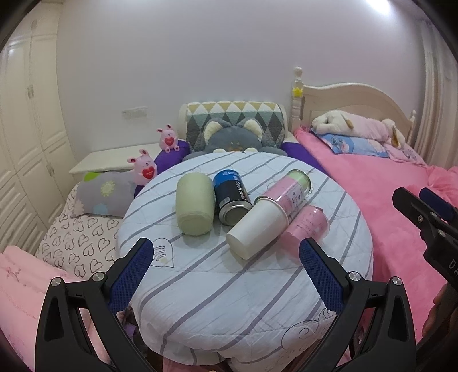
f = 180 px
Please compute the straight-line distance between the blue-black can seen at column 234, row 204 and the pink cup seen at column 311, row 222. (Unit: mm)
132 mm
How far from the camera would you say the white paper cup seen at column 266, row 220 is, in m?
0.26 m
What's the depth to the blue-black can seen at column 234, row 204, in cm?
30 cm
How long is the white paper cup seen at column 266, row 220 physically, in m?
0.10 m
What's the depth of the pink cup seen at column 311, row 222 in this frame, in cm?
25 cm
